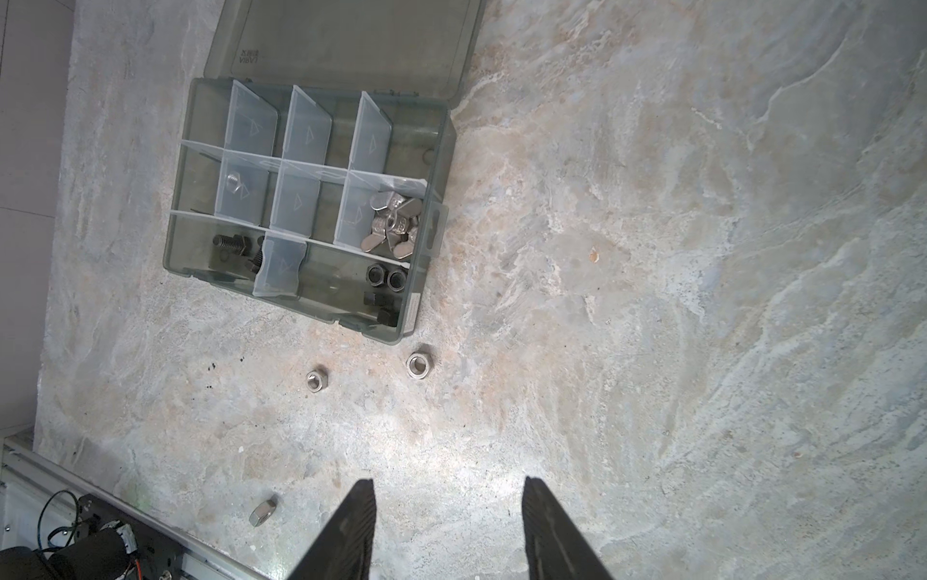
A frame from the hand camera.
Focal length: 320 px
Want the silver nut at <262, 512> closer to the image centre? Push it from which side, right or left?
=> Left.
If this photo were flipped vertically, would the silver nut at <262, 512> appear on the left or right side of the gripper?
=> Left.
